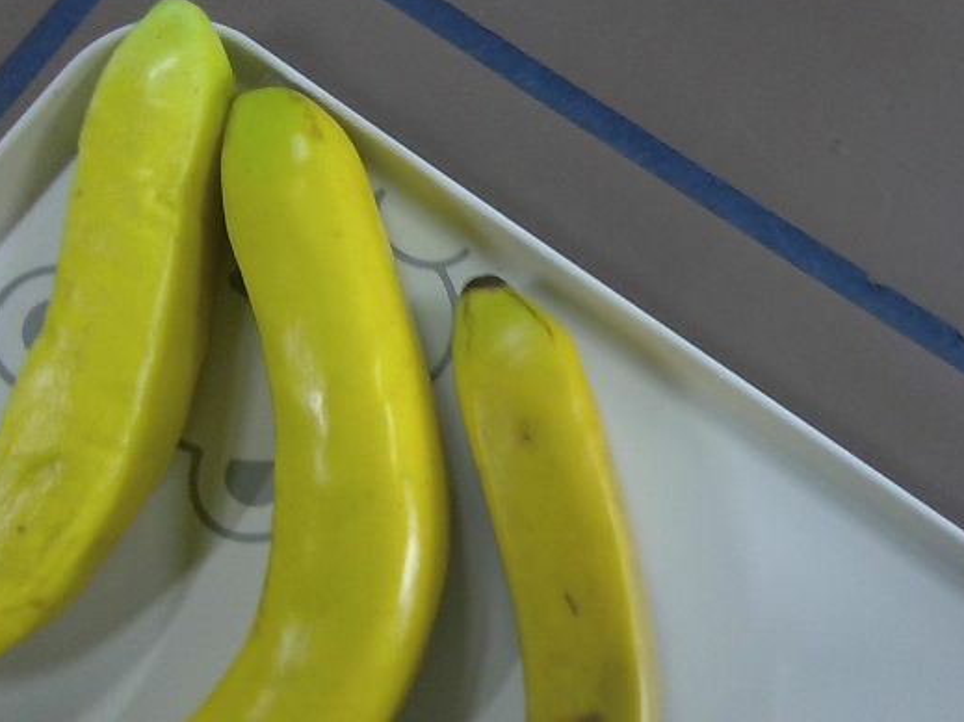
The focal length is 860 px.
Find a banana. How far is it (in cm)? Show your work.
Position in the image: (528, 405)
Endpoints: (491, 514), (620, 486)
Apparent span = sqrt((620 - 491)^2 + (514 - 486)^2) = 132 px
Physical span ≈ 3.1 cm
Depth = focal length * physical span / apparent span = 860 * 3.1 / 132 = 20.2 cm
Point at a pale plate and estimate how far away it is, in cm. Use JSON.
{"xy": [816, 596], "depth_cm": 23.0}
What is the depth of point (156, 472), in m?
0.214
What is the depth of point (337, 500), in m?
0.194
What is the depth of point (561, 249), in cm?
24.3
